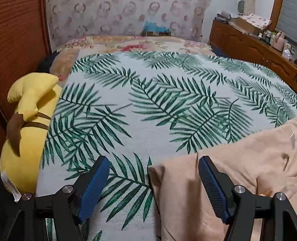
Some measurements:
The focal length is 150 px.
[request] The peach garment at (245, 172) is how far from the camera?
[reply] 13.1 centimeters
[request] Estimate depth: the yellow plush toy at (30, 127).
[reply] 25.7 centimeters
[request] Which of these is closer to the viewer: the palm-leaf bedspread at (157, 103) or the wooden dresser at (270, 53)?
[reply] the palm-leaf bedspread
[request] What's the depth of point (47, 124) in this frame?
[reply] 30.4 centimeters
